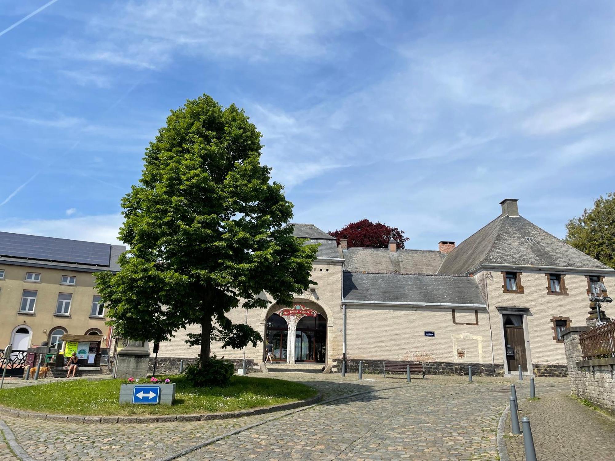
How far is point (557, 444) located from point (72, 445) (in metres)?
8.91

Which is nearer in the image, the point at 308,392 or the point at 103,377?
the point at 308,392

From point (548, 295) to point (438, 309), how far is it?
7.18m

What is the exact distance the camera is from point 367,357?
2488cm

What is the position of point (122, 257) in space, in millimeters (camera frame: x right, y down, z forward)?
(-5775, 842, 13016)

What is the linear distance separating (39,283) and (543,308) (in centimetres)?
3666

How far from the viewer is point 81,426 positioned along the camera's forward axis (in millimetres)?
8906

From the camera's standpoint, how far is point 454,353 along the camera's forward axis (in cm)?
2498

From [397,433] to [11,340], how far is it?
110ft

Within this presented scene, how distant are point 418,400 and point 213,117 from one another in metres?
11.7

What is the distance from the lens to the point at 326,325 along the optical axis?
92.6 feet

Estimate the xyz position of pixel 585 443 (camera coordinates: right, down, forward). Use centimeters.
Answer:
(530, 406, 795)

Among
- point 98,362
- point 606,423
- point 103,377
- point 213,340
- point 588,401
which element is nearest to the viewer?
point 606,423

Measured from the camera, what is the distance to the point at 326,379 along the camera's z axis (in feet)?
64.1

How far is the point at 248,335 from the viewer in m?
14.4

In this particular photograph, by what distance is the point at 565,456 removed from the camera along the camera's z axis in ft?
23.1

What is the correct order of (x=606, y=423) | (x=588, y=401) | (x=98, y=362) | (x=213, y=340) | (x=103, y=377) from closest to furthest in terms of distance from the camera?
(x=606, y=423) < (x=588, y=401) < (x=213, y=340) < (x=103, y=377) < (x=98, y=362)

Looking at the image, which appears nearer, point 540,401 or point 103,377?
point 540,401

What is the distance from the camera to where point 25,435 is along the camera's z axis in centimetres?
812

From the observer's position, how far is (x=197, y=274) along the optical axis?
1266 centimetres

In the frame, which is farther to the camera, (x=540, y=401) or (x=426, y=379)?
(x=426, y=379)

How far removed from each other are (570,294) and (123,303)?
2642cm

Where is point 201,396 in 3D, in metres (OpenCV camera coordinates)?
(-2.87, 4.52, 11.32)
